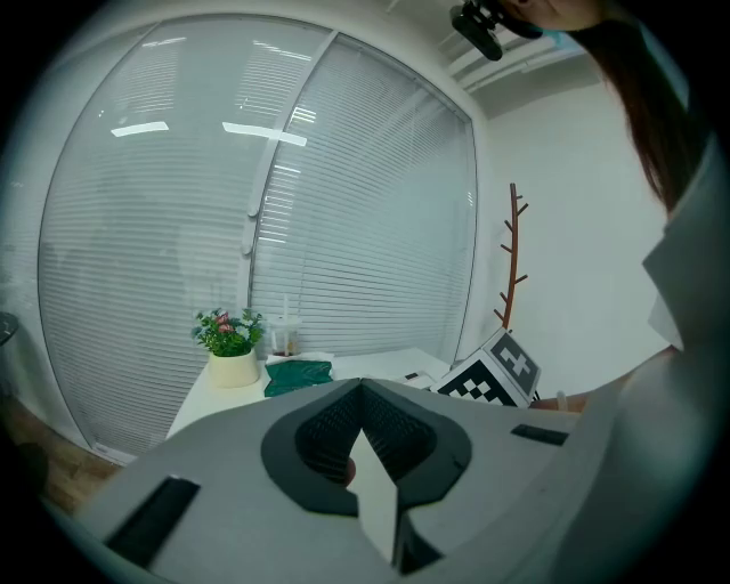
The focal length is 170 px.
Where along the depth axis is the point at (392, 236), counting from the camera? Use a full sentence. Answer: From the lens, the point at (392, 236) is about 66.0 cm away.
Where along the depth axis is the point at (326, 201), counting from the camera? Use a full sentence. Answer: From the lens, the point at (326, 201) is about 52.4 cm away.
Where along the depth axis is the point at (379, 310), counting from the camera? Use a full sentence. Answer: From the lens, the point at (379, 310) is about 67.2 cm away.
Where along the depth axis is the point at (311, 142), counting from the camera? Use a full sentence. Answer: From the lens, the point at (311, 142) is about 46.1 cm away.
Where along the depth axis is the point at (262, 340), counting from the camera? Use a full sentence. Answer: From the lens, the point at (262, 340) is about 44.0 cm away.
